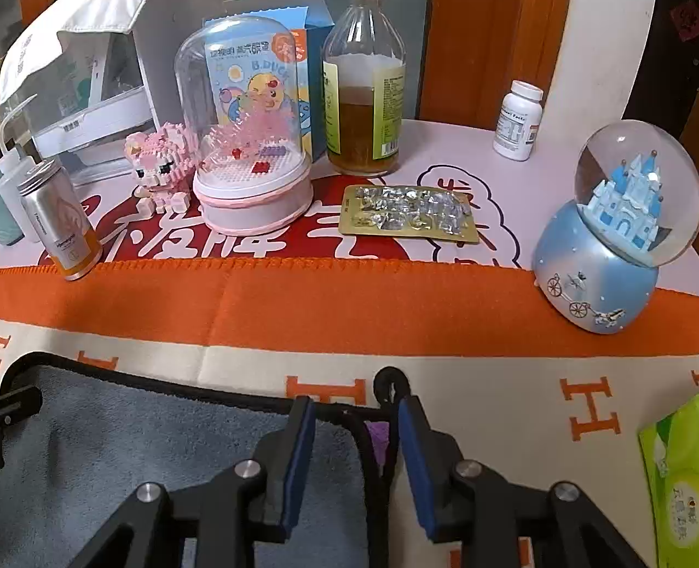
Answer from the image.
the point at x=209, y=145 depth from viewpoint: 23.9 centimeters
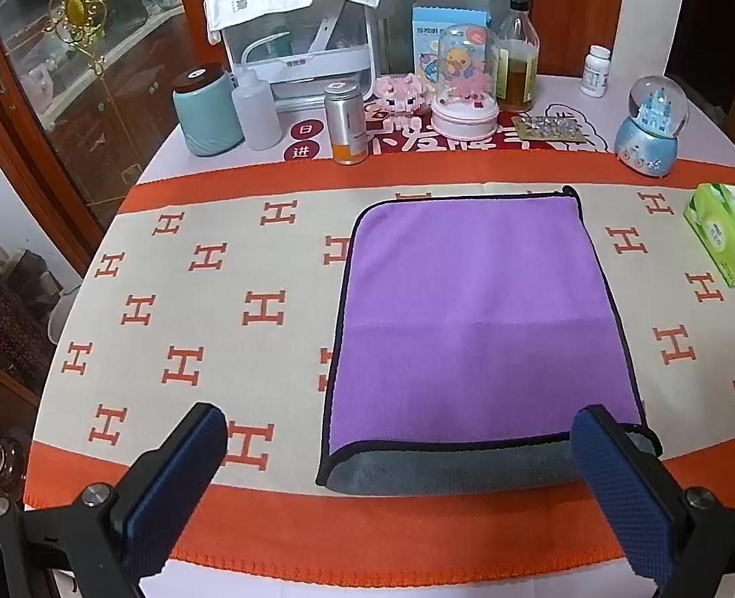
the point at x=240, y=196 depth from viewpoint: 55.4 centimeters
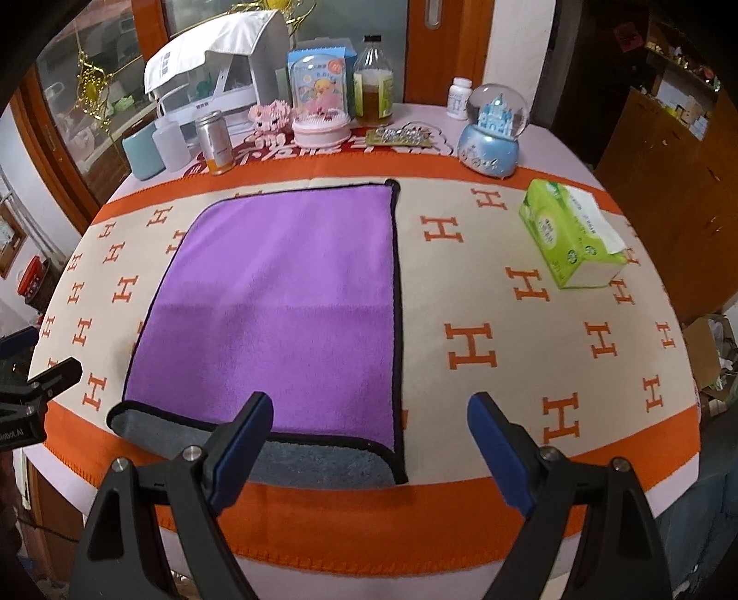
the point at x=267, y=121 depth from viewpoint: 40.1 centimeters
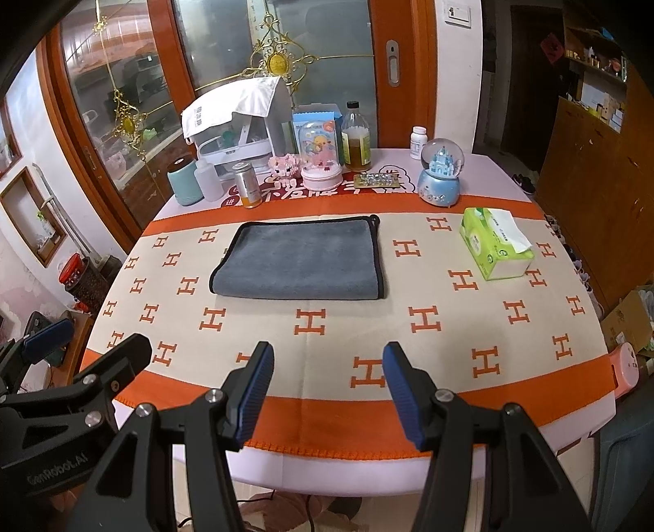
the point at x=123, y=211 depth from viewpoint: 100.5 centimeters
